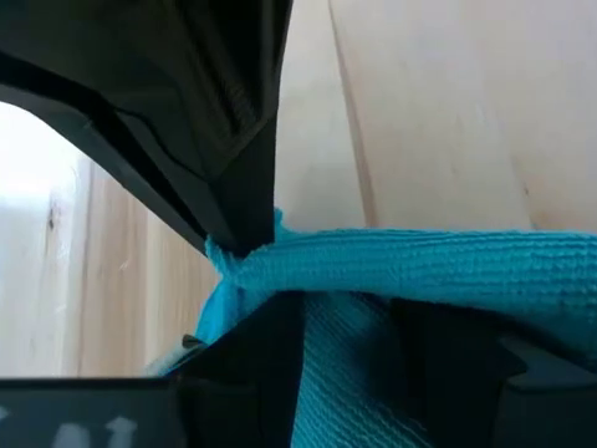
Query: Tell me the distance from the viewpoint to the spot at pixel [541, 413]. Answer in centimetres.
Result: 4.7 cm
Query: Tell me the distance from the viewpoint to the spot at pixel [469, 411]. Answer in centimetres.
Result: 6.7 cm
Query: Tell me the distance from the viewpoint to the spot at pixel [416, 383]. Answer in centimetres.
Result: 9.6 cm
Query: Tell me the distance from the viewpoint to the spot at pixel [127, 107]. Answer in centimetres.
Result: 6.8 cm
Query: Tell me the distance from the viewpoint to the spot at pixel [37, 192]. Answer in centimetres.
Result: 18.2 cm
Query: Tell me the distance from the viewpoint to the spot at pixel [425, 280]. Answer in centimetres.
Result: 9.4 cm
